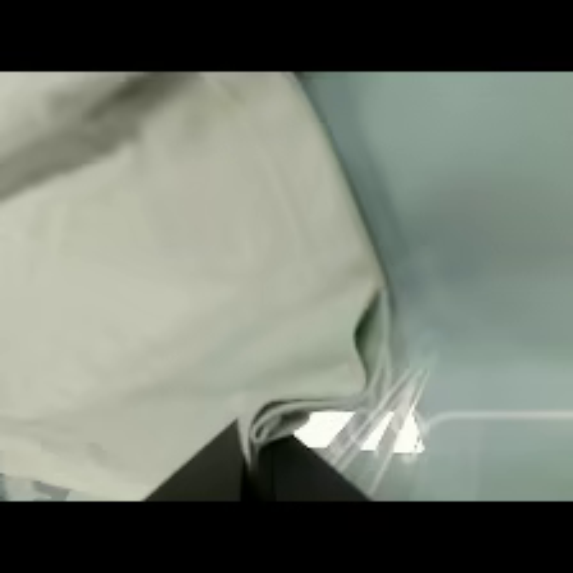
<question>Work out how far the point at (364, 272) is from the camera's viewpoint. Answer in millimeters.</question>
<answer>Around 176 mm.</answer>
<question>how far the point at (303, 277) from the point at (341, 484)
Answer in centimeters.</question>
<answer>Roughly 7.2 cm in a straight line.</answer>
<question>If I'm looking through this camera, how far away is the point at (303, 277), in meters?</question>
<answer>Maybe 0.188 m.</answer>
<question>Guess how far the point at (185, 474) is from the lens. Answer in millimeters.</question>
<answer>Maybe 145 mm.</answer>
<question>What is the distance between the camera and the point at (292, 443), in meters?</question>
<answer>0.168 m, roughly.</answer>
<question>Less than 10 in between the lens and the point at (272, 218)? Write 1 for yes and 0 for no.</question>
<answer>1</answer>
